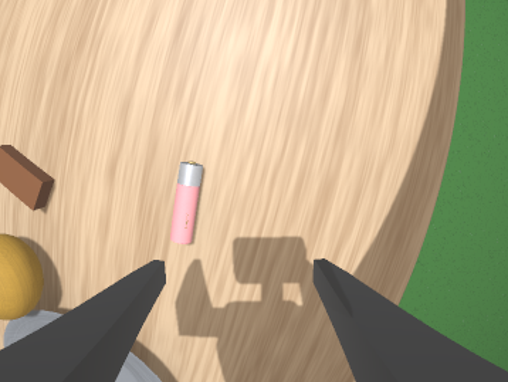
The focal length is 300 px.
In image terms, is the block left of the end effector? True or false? true
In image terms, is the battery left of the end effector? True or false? true
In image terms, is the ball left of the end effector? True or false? true
